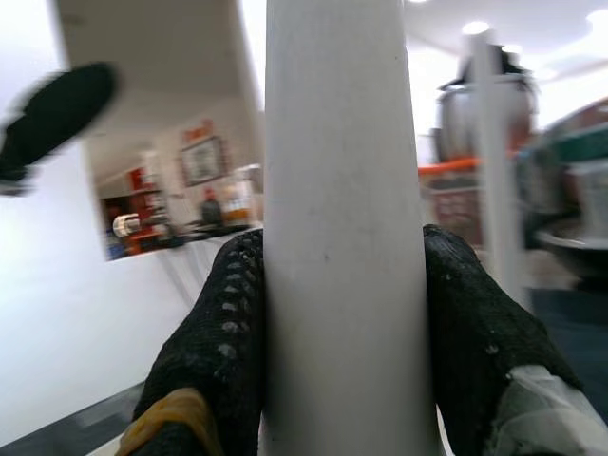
<question>Estimate the distance between the camera and the point at (x=321, y=79). I need it in mm.</question>
<answer>73</answer>
<question>Tell me the distance from the camera to the point at (x=290, y=93). I need it in mm.</question>
<answer>76</answer>
<question>What's the depth to the point at (x=295, y=259) (mm)?</question>
<answer>73</answer>
<question>Give me the range from the camera to the point at (x=351, y=19). I need it in mm.</question>
<answer>74</answer>
<question>What depth would a depth sensor at the camera report for the point at (x=363, y=375) (mm)?</question>
<answer>69</answer>
<question>Please tell me the depth of the point at (x=316, y=284) as seen from the camera. I need it in mm.</question>
<answer>71</answer>
<question>Judging from the image, how far is the point at (x=290, y=93) from the point at (x=316, y=284) (mm)?</question>
<answer>38</answer>
